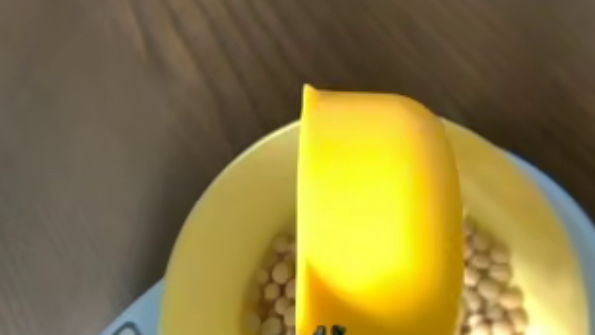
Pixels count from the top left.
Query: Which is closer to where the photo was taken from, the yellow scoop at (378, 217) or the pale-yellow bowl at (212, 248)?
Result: Pretty sure it's the yellow scoop.
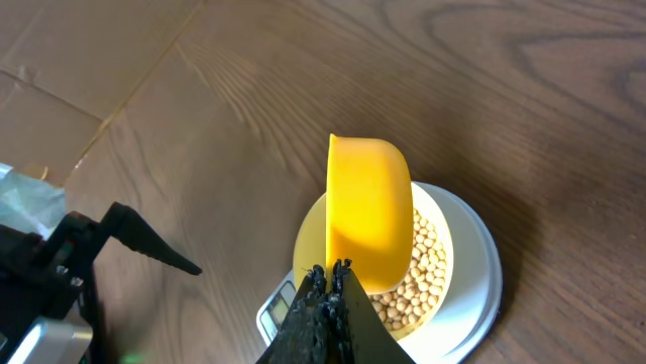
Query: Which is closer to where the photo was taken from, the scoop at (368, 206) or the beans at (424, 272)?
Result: Pretty sure it's the scoop.
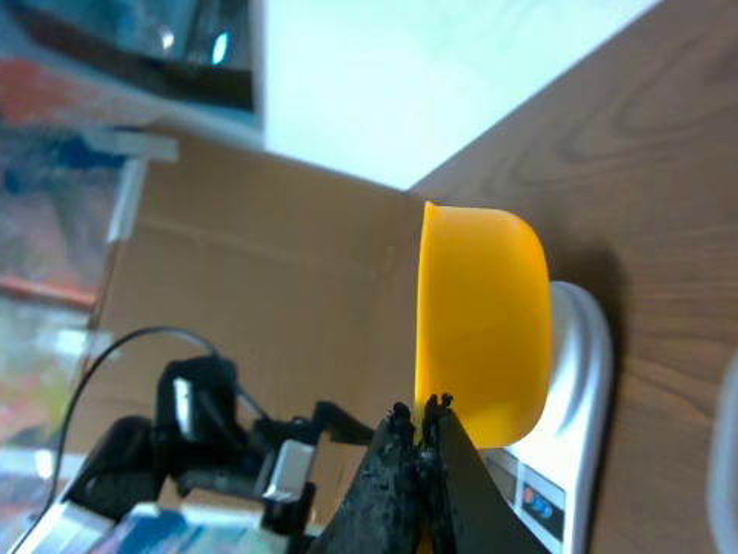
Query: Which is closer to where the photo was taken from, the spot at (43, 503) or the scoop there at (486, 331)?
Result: Pretty sure it's the scoop there at (486, 331).
